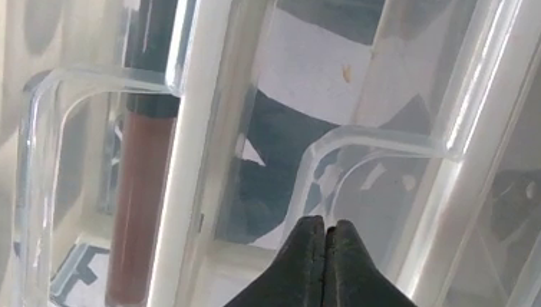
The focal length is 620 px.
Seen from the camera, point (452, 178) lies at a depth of 0.150 metres.
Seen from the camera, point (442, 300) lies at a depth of 0.169 metres.
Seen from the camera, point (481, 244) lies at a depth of 0.162 metres.
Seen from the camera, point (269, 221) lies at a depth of 0.166 metres.
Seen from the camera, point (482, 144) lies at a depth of 0.145 metres.
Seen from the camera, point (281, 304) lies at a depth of 0.090 metres.
